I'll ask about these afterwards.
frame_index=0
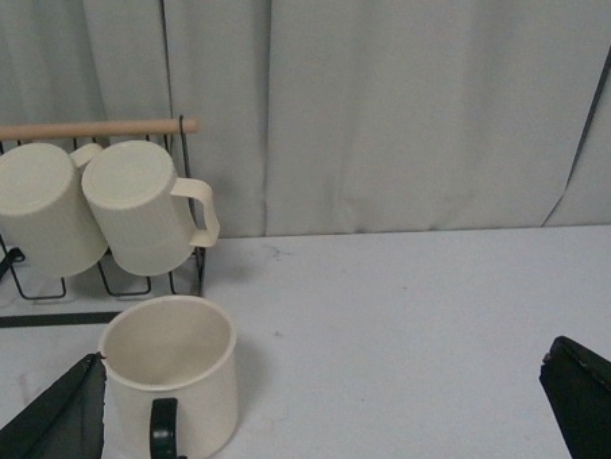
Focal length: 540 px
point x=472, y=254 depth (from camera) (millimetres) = 627
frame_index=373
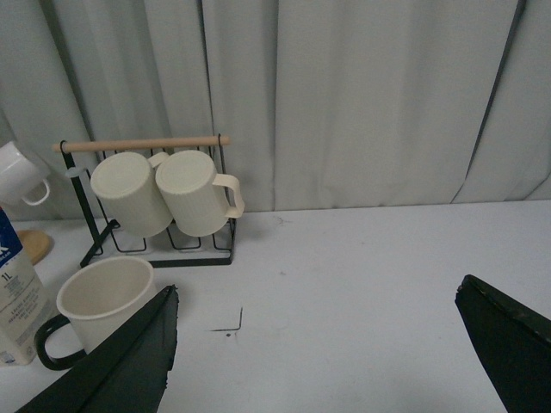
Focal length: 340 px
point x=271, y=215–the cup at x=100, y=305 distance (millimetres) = 329
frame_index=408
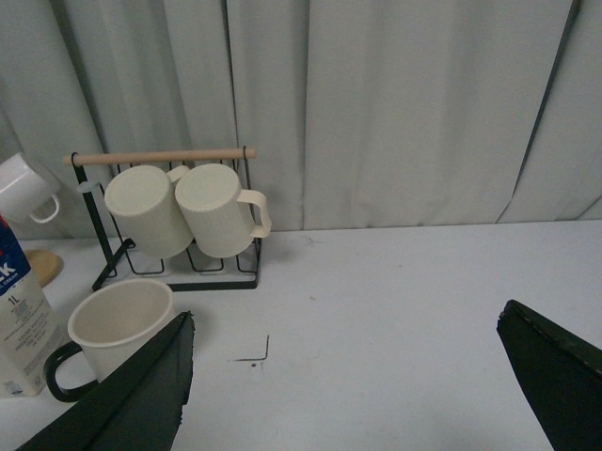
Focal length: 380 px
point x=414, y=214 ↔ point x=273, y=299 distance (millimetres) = 289
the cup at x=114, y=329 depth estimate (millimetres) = 400
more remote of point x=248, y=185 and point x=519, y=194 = point x=519, y=194
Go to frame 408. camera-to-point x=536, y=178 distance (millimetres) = 593
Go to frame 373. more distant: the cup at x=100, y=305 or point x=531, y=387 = cup at x=100, y=305
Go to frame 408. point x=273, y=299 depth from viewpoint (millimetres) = 501
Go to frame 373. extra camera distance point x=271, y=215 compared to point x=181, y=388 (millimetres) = 291
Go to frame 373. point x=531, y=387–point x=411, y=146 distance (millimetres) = 543
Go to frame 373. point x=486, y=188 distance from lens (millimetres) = 631
